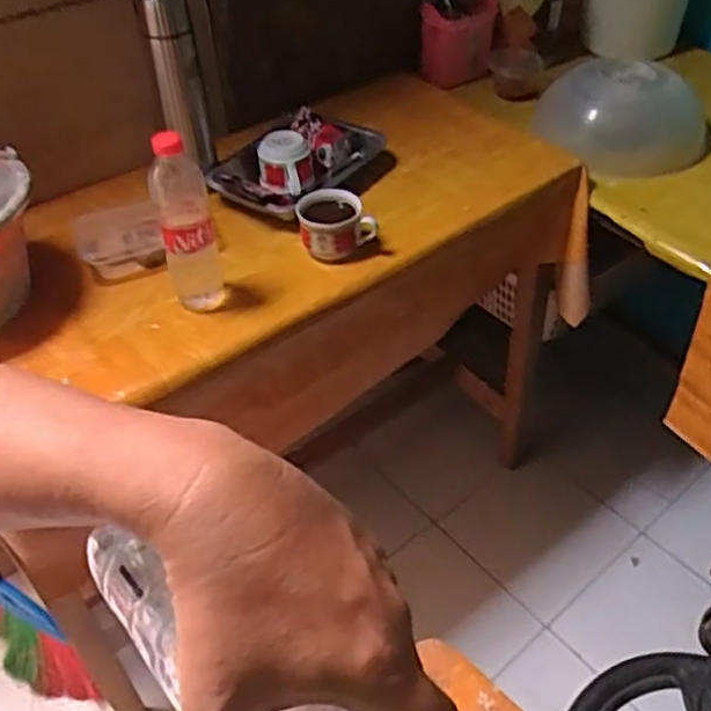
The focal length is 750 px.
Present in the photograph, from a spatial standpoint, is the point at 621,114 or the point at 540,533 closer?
the point at 621,114

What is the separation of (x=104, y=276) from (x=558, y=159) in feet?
2.386

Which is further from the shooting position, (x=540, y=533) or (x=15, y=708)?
(x=540, y=533)

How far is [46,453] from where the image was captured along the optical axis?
291 mm

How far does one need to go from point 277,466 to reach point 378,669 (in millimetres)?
81

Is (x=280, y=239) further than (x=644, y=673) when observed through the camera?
No

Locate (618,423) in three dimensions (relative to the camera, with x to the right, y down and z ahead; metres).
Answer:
(0.588, 0.150, 1.696)

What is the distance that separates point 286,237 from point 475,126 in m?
0.492

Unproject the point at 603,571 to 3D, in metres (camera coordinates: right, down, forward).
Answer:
(0.491, 0.425, 1.520)

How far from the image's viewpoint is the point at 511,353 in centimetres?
147.4

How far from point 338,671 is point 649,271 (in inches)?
61.36

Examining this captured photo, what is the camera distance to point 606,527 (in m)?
1.623

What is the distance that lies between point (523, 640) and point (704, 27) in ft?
4.485

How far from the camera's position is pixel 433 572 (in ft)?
5.158

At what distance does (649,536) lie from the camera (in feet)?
5.155

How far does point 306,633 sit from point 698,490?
4.974 ft

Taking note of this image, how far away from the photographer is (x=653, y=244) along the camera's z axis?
3.647 feet

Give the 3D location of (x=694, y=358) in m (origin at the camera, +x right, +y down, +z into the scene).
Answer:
(0.509, 0.004, 1.136)

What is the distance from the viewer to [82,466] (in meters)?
0.284

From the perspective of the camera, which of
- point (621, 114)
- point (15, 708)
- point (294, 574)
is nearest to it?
point (294, 574)

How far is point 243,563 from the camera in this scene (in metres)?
0.265

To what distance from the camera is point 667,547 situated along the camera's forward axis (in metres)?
1.557

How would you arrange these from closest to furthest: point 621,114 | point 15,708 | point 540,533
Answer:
1. point 621,114
2. point 15,708
3. point 540,533
